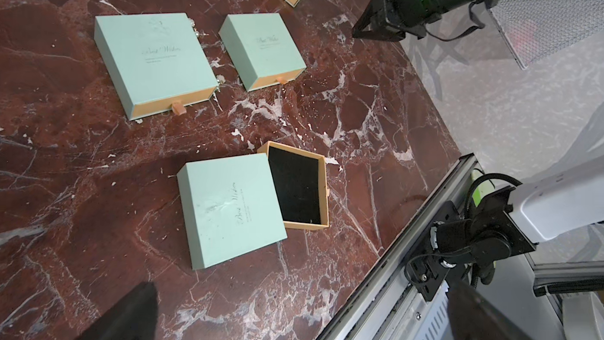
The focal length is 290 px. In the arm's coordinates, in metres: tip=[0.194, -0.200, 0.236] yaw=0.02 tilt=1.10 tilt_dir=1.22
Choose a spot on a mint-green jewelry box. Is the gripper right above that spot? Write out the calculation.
Mint-green jewelry box: pixel (227, 187)
Going straight down, the gripper lands at: (155, 303)
Error right in the image ≈ 0.038 m
Error up in the image ≈ 0.095 m
Image right, in the arm's axes = (cos(yaw), sin(yaw)) = (cos(0.02), sin(0.02)) = (1.000, 0.020)
Image up, in the arm's axes = (-sin(yaw), cos(yaw)) = (-0.020, 1.000)
Move = error right · image right + error up · image up = 0.038 · (1.000, 0.020) + 0.095 · (-0.020, 1.000) = (0.036, 0.096) m
Goal = tip + move = (0.194, -0.200) + (0.036, 0.096) = (0.230, -0.104) m
Distance to move = √(0.036² + 0.096²) = 0.103 m
Lined up (within 0.02 m)? 0.103 ≥ 0.02, so no
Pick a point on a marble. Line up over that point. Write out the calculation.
Marble: pixel (37, 218)
Going straight down, the gripper lands at: (155, 303)
Error right in the image ≈ -0.102 m
Error up in the image ≈ 0.055 m
Image right, in the arm's axes = (cos(yaw), sin(yaw)) = (cos(0.02), sin(0.02)) = (1.000, 0.020)
Image up, in the arm's axes = (-sin(yaw), cos(yaw)) = (-0.020, 1.000)
Move = error right · image right + error up · image up = -0.102 · (1.000, 0.020) + 0.055 · (-0.020, 1.000) = (-0.103, 0.053) m
Goal = tip + move = (0.194, -0.200) + (-0.103, 0.053) = (0.091, -0.147) m
Distance to move = √((-0.103)² + 0.053²) = 0.116 m
Lined up before the move (within 0.02 m)? 0.116 ≥ 0.02, so no
